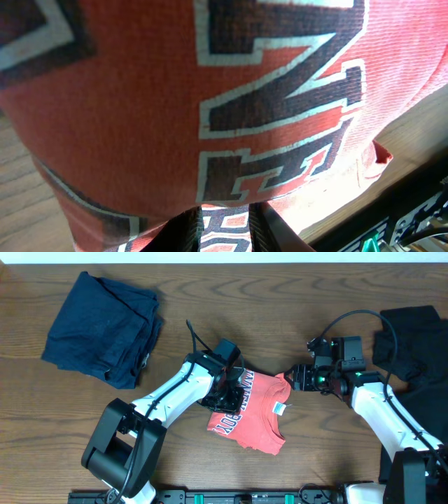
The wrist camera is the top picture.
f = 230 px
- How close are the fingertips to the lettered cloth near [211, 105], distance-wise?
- 0.055 m.
